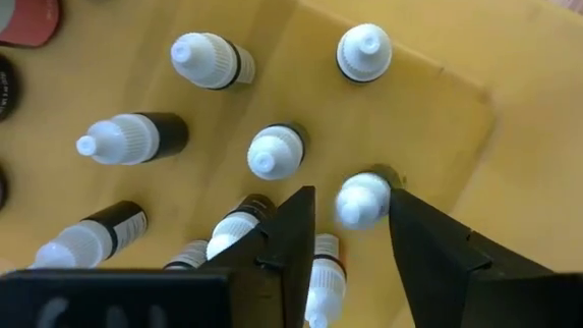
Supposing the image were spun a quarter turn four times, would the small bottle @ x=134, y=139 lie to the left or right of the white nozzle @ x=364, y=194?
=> left
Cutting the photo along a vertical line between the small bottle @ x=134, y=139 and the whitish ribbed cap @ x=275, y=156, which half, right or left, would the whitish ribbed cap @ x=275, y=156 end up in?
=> right
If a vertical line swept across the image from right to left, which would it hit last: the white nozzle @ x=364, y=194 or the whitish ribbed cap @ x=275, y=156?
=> the whitish ribbed cap
